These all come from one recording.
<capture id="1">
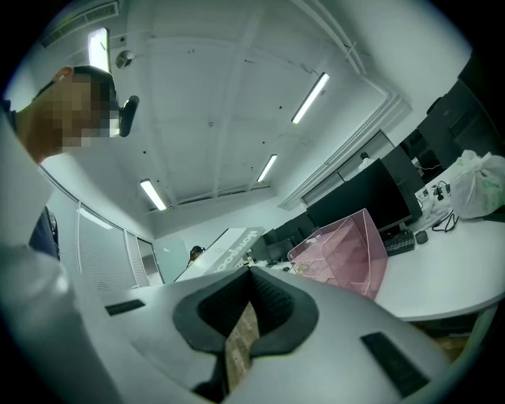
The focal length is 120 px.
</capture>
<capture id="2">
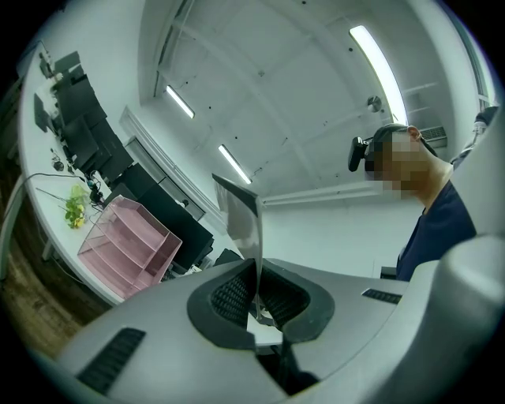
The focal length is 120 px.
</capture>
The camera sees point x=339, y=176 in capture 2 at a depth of seven feet.
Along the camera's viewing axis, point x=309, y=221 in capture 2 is seven feet out.
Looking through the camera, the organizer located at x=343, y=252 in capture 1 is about one foot away.
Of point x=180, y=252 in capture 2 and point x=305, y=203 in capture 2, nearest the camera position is point x=180, y=252 in capture 2.
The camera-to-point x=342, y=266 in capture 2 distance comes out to four feet.
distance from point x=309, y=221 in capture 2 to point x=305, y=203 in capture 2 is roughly two feet
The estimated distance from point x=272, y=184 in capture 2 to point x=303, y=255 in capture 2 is seven feet.
